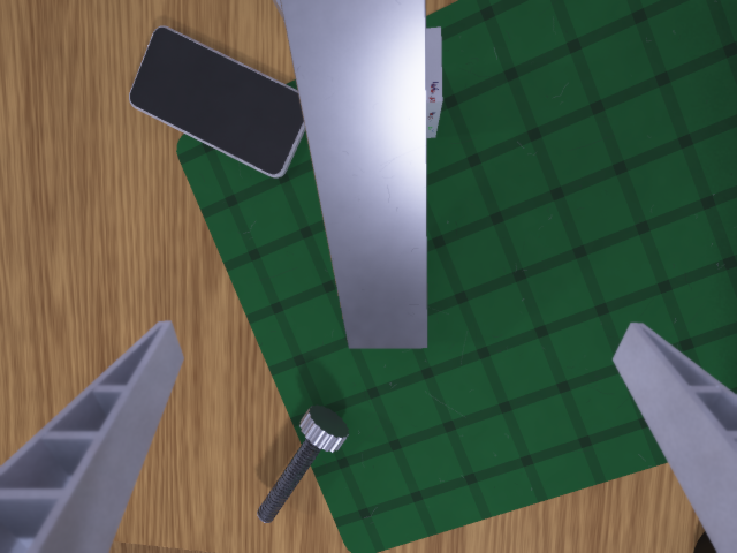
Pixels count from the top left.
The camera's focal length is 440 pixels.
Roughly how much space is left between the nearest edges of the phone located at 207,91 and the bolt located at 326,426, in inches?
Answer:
7.3
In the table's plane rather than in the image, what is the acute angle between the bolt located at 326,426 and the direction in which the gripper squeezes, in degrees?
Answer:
57
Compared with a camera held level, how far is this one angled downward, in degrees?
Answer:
82
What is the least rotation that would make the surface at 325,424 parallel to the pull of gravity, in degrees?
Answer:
1
